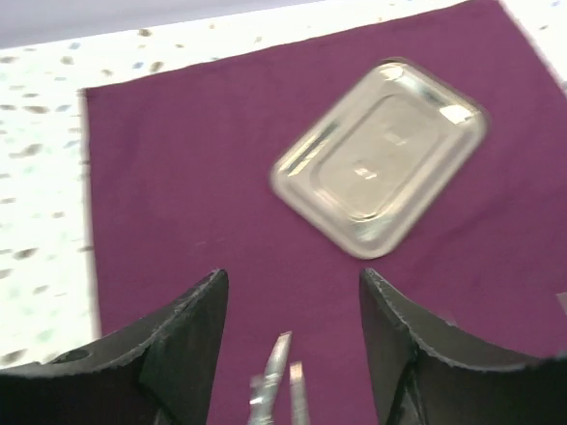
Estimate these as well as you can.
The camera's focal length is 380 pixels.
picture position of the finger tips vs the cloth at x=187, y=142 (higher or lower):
Lower
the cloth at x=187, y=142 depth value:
46 cm
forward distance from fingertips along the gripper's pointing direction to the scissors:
4 cm
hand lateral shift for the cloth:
Left: 15 cm
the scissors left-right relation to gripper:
Left
